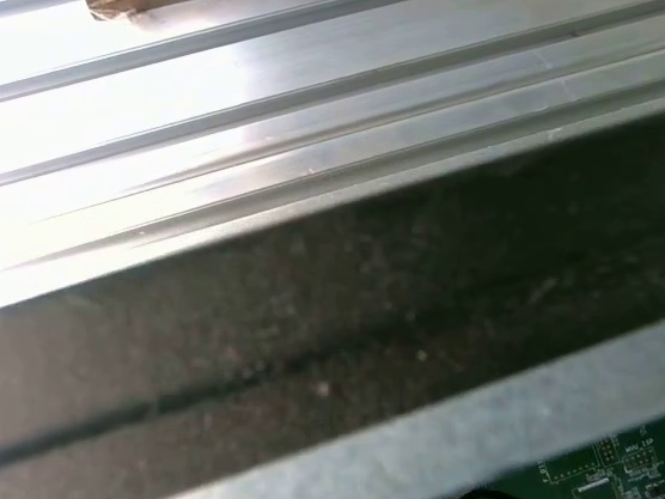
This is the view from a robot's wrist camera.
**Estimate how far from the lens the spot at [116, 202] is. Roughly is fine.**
About 20 cm.

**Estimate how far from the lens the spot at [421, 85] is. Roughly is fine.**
About 22 cm.

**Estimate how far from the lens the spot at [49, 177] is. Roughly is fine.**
About 20 cm.

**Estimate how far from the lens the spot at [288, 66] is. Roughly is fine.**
About 22 cm.

